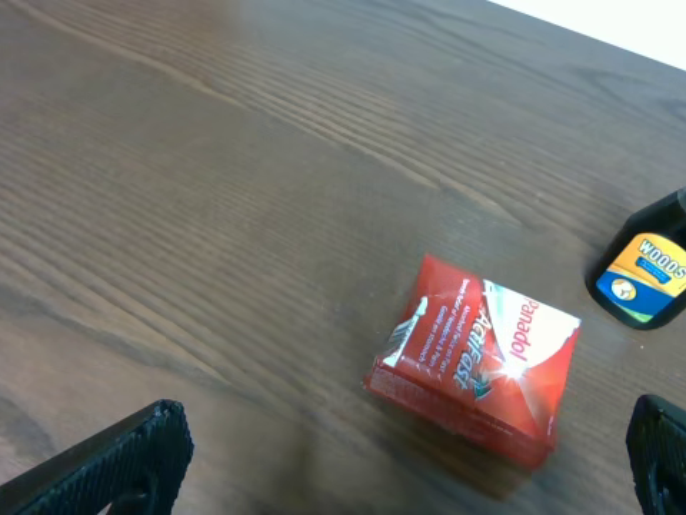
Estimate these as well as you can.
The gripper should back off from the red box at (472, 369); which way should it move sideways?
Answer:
left
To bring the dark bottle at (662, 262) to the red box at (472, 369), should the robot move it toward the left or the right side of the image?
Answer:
left
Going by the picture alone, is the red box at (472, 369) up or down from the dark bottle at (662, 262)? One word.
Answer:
down
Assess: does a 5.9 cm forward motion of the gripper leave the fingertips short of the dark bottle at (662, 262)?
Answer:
yes
